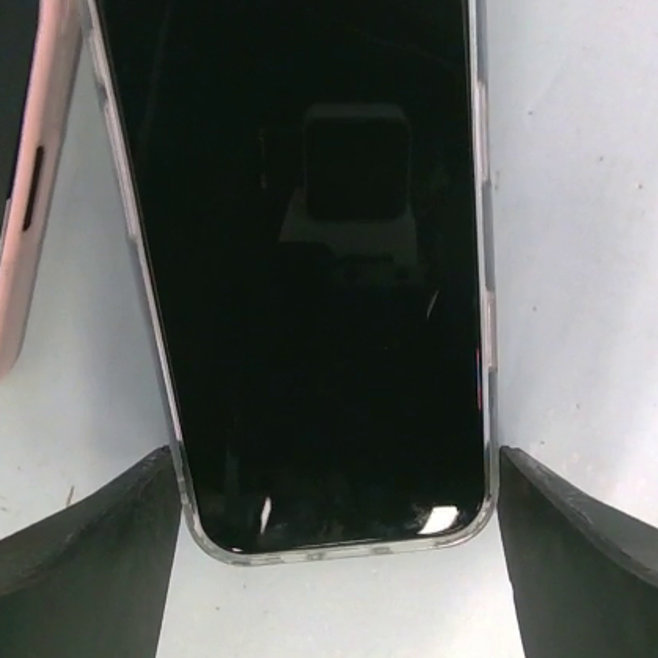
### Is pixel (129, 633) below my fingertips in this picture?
Yes

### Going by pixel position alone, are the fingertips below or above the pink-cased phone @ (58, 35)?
Below

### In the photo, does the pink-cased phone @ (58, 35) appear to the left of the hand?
Yes

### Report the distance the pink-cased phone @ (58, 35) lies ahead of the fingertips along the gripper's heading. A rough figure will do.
5 centimetres

